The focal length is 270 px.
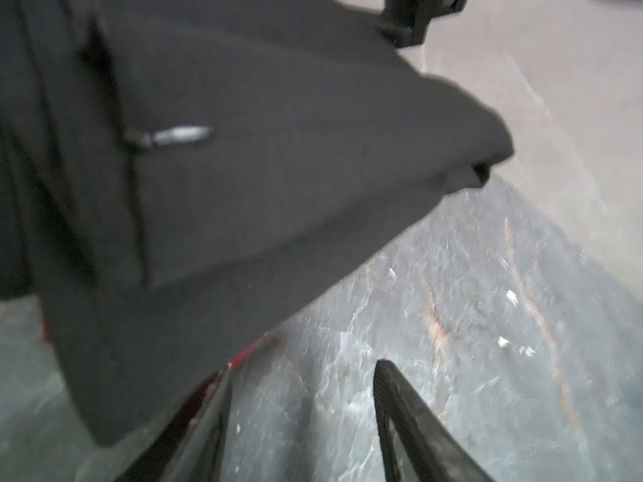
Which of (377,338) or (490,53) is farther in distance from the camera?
(490,53)

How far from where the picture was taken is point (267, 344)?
0.366ft

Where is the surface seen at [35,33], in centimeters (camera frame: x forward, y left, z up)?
(5.6, 6.6, 4.5)

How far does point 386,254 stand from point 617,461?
17.5cm

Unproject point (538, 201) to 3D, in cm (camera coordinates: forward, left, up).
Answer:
(38.8, -29.4, 5.2)

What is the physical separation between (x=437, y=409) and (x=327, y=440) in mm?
61

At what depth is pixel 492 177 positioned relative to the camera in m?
0.33

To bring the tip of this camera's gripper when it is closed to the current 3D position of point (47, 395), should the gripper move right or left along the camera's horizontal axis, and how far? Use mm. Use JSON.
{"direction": "left", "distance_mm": 73}

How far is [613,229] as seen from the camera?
366 mm

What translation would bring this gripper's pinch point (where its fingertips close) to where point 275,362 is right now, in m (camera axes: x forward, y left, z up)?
(0.013, 0.012, 0.001)

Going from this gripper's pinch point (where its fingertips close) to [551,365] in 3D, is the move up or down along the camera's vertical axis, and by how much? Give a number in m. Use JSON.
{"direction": "down", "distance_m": 0.031}

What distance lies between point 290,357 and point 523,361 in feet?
0.52

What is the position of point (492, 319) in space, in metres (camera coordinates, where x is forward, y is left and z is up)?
(0.191, -0.114, -0.049)

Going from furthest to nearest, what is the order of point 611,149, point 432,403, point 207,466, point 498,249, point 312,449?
1. point 611,149
2. point 498,249
3. point 432,403
4. point 312,449
5. point 207,466

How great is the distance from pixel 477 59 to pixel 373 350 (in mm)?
375

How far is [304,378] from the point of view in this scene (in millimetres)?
112

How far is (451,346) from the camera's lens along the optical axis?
6.30 inches

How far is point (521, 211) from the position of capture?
31.7cm

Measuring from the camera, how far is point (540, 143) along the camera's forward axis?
14.01 inches

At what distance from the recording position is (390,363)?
9.1 centimetres

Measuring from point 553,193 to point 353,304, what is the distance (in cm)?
38.2

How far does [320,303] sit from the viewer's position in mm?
134

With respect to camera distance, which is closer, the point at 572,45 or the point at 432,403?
the point at 432,403

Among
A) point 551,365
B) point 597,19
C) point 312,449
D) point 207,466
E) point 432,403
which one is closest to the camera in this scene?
point 207,466

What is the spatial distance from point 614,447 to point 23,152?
30.8cm

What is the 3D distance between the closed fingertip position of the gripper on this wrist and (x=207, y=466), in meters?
0.04

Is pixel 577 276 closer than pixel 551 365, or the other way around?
pixel 551 365
